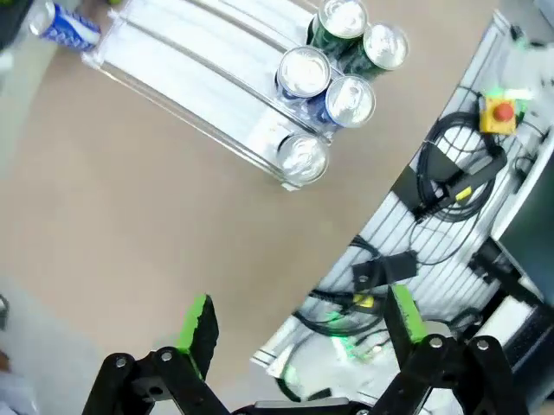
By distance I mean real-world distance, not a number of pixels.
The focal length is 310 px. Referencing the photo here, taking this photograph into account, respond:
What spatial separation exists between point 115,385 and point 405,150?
464 millimetres

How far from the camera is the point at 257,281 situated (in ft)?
1.628

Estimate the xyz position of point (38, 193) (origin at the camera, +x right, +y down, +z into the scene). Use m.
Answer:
(-0.425, -0.032, 0.446)

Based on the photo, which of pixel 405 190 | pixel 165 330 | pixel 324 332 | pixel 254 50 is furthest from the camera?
pixel 324 332

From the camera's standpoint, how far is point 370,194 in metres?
0.462

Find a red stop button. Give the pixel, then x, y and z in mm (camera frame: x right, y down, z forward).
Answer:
(501, 111), at (430, -190, 471)

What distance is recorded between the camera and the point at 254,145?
43.3 cm

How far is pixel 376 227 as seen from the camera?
24.87 inches

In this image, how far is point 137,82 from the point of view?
0.406m

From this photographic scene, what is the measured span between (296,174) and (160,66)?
0.864 ft

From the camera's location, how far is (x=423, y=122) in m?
0.434

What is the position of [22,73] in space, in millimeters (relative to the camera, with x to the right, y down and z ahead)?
(-457, -247, 388)

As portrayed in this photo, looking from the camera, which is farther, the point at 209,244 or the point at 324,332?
the point at 324,332

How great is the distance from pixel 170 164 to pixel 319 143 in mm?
236

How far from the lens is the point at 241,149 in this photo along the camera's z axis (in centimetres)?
43.6

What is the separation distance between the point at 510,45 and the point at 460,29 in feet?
0.943

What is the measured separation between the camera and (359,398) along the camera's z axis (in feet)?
2.531

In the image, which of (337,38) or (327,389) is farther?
(327,389)
